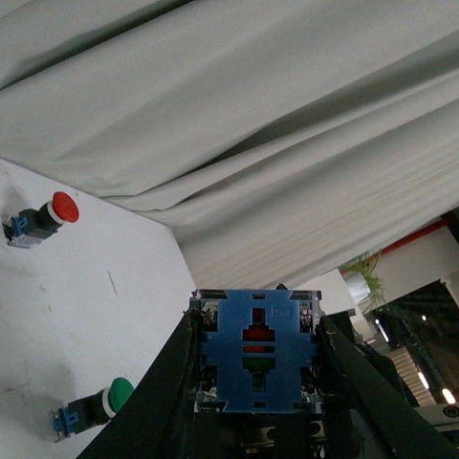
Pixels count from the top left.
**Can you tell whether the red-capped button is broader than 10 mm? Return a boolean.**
True

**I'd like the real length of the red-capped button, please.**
86 mm.

